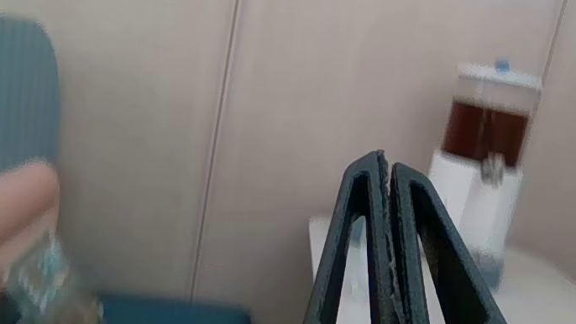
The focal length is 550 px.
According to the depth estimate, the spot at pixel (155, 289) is 1.53 m from the camera.
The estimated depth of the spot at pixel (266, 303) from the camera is 1.55 m.
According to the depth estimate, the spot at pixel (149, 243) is 1.49 m from the camera.
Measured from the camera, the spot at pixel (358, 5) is 1.37 m away.
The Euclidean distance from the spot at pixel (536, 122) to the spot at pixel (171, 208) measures 1.01 m.
